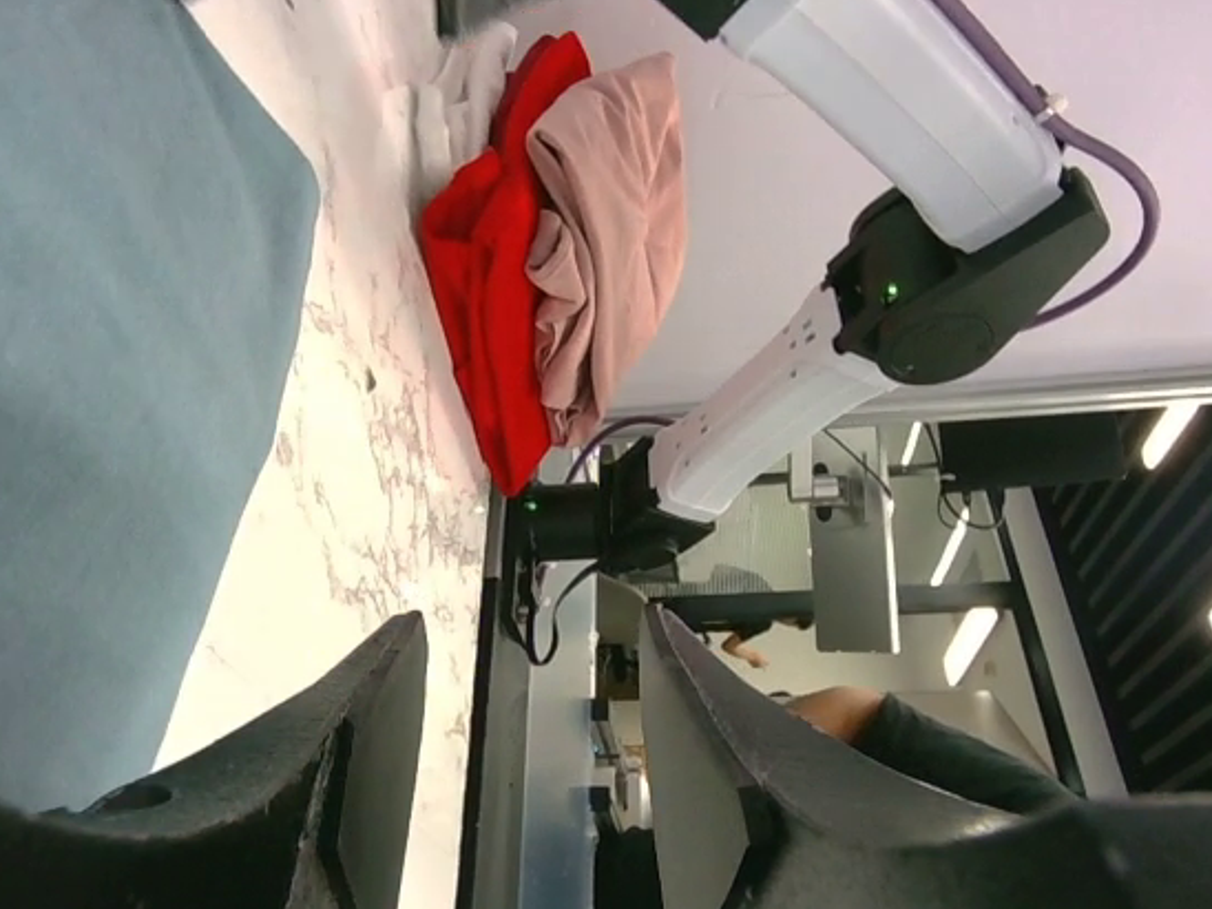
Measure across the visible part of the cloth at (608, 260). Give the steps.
Physical size ≈ 22.1 cm
Edge pixels: (608, 74), (608, 403)
Size in pixels = 403 - 74 = 329 px
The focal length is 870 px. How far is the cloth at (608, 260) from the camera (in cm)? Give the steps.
Depth = focal length × physical size / size in pixels = 870 × 22.1 / 329 = 58.4 cm
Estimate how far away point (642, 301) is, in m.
0.636
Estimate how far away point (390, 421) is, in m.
0.416
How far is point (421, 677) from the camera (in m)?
0.139
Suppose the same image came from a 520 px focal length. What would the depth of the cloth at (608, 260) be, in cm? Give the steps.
Depth = focal length × physical size / size in pixels = 520 × 22.1 / 329 = 34.9 cm
